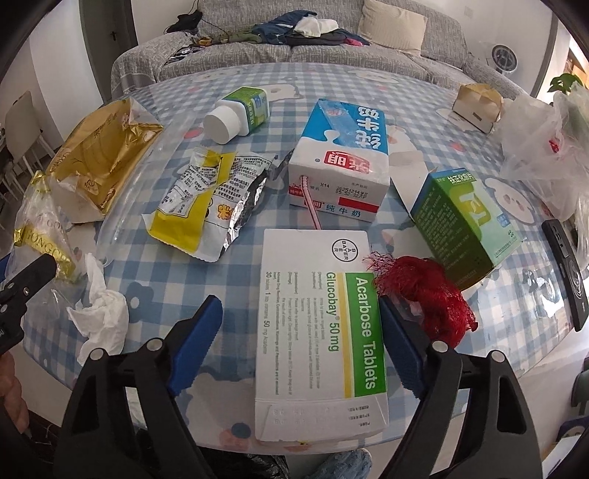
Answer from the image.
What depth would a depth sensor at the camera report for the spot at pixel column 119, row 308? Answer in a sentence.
The camera is 10.0 cm from the spot at pixel column 119, row 308.
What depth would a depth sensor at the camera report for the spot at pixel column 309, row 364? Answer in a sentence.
The camera is 9.0 cm from the spot at pixel column 309, row 364.
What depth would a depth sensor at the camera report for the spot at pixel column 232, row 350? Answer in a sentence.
The camera is 11.3 cm from the spot at pixel column 232, row 350.
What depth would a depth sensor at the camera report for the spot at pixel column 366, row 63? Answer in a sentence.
The camera is 73.0 cm from the spot at pixel column 366, row 63.
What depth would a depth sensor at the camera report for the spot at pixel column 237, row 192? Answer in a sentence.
The camera is 14.7 cm from the spot at pixel column 237, row 192.
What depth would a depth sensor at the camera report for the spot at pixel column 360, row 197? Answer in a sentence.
The camera is 14.2 cm from the spot at pixel column 360, row 197.
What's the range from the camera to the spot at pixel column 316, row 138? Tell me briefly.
About 14.9 cm from the camera.
